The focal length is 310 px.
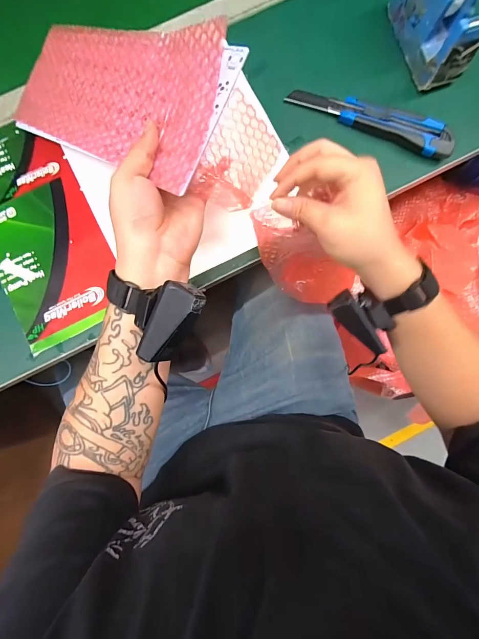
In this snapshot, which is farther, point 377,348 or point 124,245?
point 377,348

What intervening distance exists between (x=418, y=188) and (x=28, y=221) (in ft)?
3.01

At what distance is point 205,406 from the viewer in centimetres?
49.8

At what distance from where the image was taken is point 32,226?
379 millimetres

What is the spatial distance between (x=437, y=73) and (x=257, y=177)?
0.881ft

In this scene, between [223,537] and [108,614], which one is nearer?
[108,614]

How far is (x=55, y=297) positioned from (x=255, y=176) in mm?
276

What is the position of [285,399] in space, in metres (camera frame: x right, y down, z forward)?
(0.068, 0.118, 0.451)

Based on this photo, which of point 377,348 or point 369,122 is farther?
point 369,122

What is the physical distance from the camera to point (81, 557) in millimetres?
208

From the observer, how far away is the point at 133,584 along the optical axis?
0.18m

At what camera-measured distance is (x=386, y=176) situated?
0.41 m

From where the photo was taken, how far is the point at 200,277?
1.211ft

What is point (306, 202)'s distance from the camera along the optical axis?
0.902ft

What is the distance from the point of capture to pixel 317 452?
0.934 ft

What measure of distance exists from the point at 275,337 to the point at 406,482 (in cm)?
29.4

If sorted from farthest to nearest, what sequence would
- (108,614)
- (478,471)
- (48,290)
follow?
(48,290) → (478,471) → (108,614)

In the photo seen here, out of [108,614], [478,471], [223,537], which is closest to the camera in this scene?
[108,614]

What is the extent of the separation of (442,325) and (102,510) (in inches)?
14.43

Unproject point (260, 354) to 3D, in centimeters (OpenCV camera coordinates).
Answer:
(3.6, 5.9, 51.4)

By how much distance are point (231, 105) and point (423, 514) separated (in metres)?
0.37

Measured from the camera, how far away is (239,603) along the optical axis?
16.5 centimetres

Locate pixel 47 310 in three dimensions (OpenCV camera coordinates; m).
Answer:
(-0.235, -0.012, 0.374)
